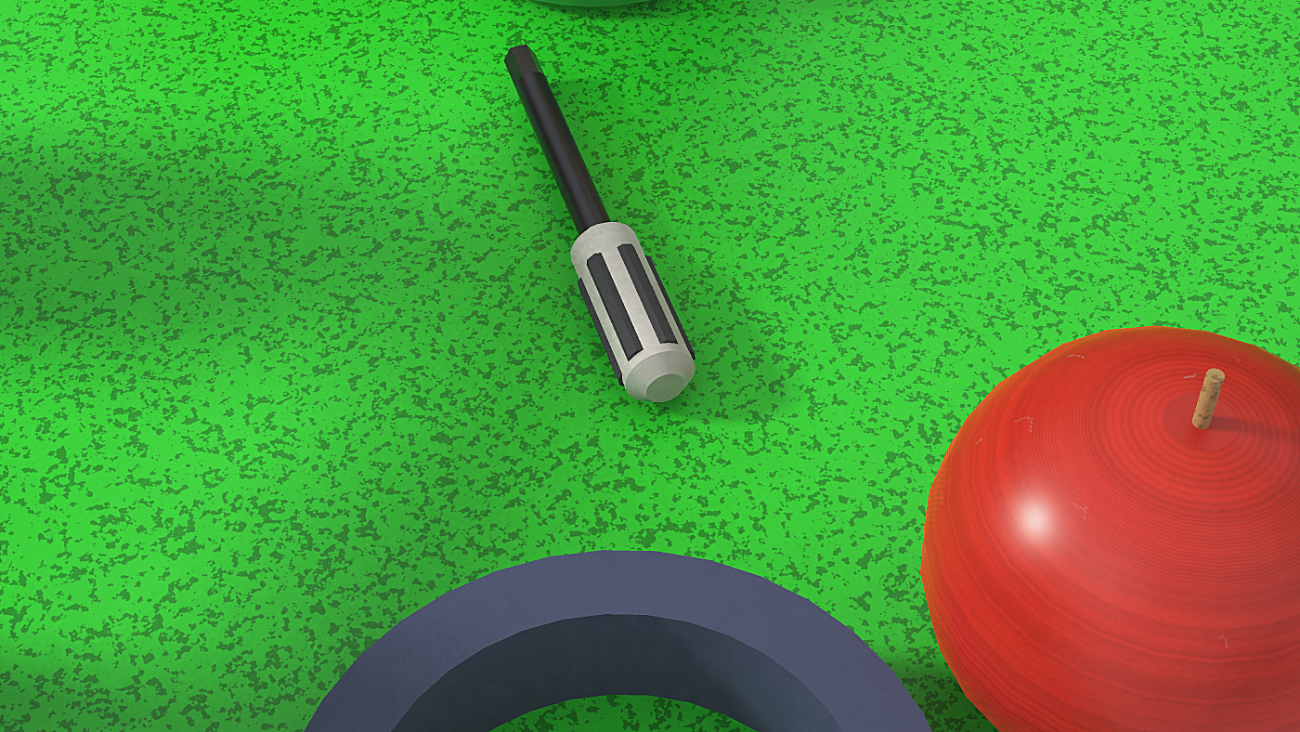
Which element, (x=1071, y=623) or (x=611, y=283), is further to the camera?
(x=611, y=283)

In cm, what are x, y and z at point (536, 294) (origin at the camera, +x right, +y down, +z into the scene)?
(-2.2, -1.4, 38.7)

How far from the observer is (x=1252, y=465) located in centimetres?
27.4

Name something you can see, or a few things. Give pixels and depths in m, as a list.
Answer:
- screwdriver [607, 256]: 0.375 m

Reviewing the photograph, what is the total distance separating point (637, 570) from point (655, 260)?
9.5 centimetres

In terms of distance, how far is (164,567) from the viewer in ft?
1.136

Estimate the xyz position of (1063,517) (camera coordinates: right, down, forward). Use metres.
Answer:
(0.058, 0.021, 0.275)

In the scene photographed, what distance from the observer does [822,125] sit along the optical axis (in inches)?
16.46

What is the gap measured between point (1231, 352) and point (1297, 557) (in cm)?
3.6

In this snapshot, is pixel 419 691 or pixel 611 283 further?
pixel 611 283

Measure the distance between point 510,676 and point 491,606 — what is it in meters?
0.013

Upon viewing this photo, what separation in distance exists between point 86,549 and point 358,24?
0.485 feet

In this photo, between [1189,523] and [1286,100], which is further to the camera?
[1286,100]

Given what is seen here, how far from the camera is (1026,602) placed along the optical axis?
10.94 inches

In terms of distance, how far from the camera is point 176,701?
1.077ft

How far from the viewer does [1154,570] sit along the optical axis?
0.883 feet

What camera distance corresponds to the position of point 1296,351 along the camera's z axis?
14.75 inches

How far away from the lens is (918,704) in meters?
0.326
